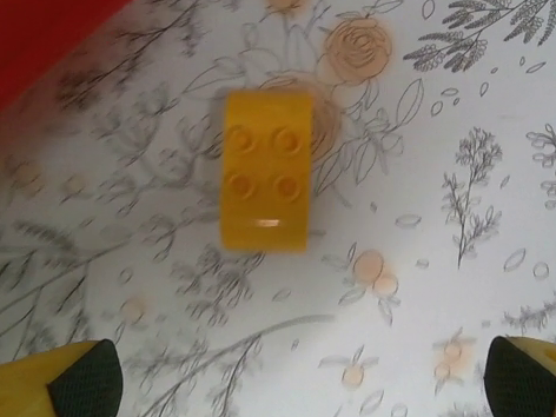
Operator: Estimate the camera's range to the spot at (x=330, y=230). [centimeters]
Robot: 18.2cm.
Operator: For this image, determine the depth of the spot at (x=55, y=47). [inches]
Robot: 6.2in.
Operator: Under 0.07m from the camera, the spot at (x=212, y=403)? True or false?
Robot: False.
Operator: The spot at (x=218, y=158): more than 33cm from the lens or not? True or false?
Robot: False.
